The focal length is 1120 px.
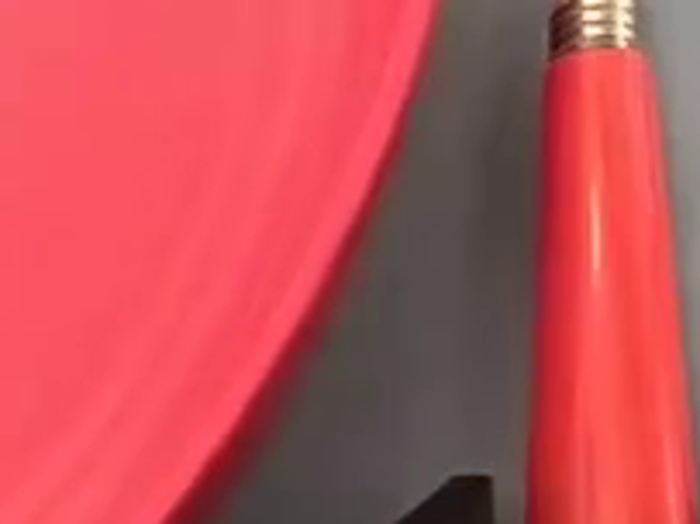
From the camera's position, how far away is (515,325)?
113mm

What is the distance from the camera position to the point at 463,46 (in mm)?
132

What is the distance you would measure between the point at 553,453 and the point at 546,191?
2.9 centimetres

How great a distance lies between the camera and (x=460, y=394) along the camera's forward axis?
11.1 cm

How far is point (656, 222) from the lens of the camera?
0.11 meters

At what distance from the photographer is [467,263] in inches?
4.64

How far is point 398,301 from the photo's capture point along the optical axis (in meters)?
0.12

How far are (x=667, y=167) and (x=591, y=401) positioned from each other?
0.03 m

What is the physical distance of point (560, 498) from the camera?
0.318ft

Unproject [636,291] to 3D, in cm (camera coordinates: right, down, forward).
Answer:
(2.7, 0.3, 10.4)

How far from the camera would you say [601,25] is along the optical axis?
121mm

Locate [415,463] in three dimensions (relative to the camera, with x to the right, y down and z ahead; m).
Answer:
(0.007, 0.020, 0.109)

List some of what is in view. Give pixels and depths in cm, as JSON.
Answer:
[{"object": "red handle", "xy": [605, 374], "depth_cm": 10.0}]
